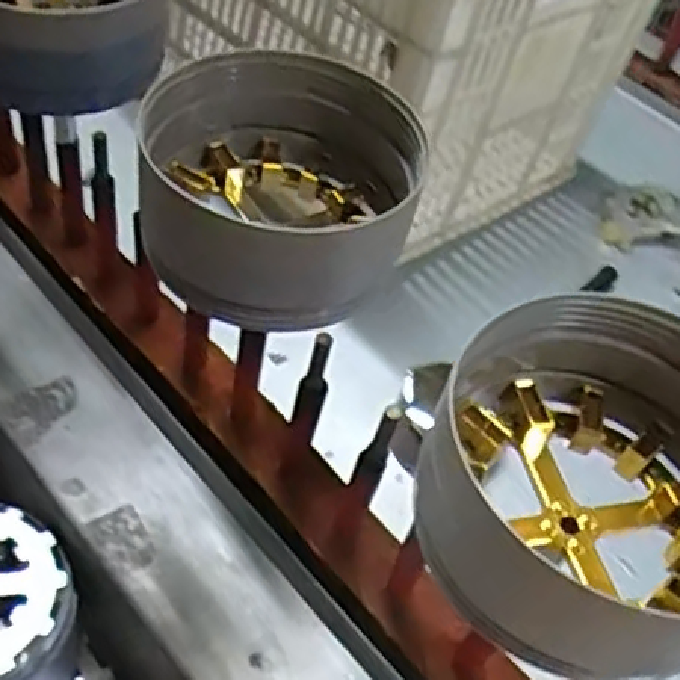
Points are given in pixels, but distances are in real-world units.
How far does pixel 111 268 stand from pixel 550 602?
16.74 inches

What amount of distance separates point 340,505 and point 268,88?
9.41 inches

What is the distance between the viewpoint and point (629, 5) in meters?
0.71

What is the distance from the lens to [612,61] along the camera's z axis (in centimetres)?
76.2

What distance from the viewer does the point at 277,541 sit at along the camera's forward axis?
0.54 m

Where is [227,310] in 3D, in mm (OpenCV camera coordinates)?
(-53, -14, 410)

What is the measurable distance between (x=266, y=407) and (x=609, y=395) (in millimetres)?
238

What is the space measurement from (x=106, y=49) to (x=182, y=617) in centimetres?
33.1

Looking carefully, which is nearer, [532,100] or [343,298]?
[343,298]

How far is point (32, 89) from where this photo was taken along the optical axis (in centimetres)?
50.0

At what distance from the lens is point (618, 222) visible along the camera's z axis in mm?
816

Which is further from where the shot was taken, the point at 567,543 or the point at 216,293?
the point at 216,293

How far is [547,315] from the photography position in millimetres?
350

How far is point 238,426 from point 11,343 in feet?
0.62

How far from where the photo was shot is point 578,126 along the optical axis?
0.81 metres

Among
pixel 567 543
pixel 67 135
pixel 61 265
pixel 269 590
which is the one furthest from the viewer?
pixel 61 265

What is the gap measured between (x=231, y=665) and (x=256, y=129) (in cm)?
30.1

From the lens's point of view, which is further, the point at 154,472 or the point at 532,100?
the point at 532,100

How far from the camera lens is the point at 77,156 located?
61.1 centimetres

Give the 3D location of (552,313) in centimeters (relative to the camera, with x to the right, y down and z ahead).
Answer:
(8.2, -1.0, 34.9)

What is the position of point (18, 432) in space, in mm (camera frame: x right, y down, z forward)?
(-212, 61, 563)

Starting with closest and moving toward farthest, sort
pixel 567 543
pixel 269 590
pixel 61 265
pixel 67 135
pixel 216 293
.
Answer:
pixel 567 543
pixel 216 293
pixel 269 590
pixel 67 135
pixel 61 265

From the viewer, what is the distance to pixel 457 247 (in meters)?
0.76
